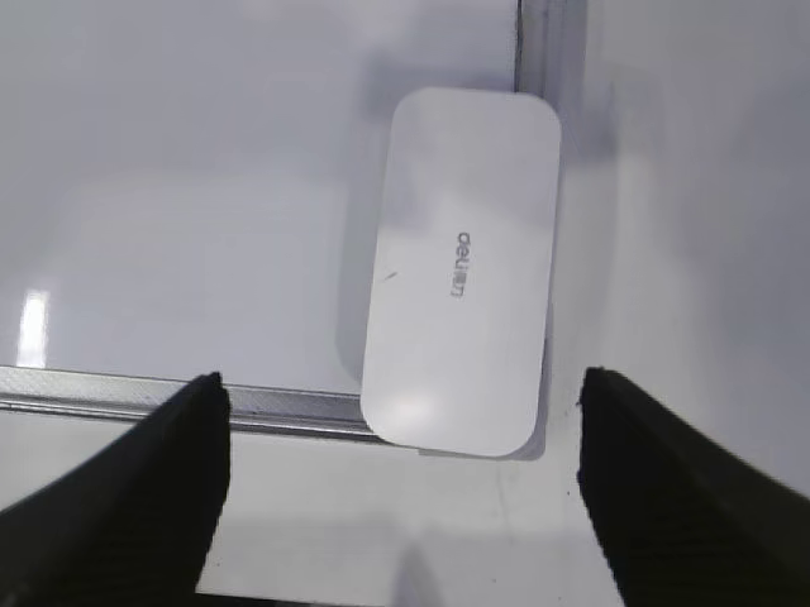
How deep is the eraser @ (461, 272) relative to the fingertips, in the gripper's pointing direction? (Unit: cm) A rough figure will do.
10 cm forward.
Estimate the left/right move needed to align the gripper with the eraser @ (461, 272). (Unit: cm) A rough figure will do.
That's 2 cm to the right.
